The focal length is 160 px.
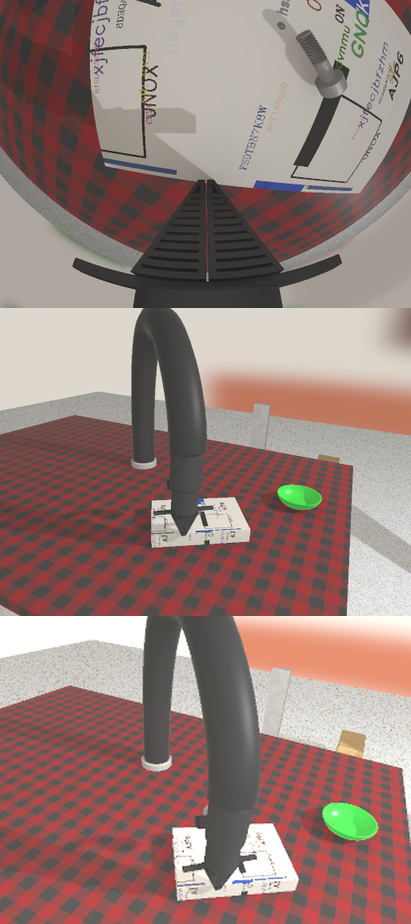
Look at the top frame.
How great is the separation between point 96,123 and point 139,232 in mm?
196

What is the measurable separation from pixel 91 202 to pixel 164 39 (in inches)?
8.69

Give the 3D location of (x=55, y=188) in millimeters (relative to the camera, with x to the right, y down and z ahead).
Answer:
(-235, 53, 172)

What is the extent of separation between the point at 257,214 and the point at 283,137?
125 millimetres

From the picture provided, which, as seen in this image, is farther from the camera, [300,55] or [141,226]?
[141,226]

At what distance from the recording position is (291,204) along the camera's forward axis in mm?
164

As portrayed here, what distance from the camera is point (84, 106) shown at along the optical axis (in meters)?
0.103

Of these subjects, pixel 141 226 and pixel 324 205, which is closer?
pixel 324 205

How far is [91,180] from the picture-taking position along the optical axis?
0.501 ft

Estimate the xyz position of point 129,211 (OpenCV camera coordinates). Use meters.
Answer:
(-0.096, 0.074, 0.181)

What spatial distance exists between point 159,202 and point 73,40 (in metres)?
0.173

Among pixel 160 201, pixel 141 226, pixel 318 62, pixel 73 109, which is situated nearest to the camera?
pixel 318 62

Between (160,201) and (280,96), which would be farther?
(160,201)

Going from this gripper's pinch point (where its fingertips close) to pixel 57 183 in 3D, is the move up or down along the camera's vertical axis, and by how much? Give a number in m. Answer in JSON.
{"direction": "down", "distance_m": 0.021}

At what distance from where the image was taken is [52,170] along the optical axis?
0.493 feet

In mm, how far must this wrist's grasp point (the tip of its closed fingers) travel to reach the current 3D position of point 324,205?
180

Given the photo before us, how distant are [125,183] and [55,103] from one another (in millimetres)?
108

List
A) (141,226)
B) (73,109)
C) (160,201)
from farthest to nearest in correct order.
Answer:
(141,226) > (160,201) > (73,109)

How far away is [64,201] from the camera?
190mm

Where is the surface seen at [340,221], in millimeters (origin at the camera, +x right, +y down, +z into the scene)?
(239, 119, 201)

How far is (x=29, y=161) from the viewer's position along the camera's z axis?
0.144 m

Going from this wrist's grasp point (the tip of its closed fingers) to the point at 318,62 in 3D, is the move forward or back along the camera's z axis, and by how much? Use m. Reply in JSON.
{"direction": "back", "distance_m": 0.054}

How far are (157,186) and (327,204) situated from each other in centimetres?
21.3

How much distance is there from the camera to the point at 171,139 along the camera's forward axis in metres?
0.082

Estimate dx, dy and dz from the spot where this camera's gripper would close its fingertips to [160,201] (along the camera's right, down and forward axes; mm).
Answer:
(-48, 28, 62)

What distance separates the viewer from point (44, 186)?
0.574 feet

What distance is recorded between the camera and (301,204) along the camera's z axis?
0.541ft
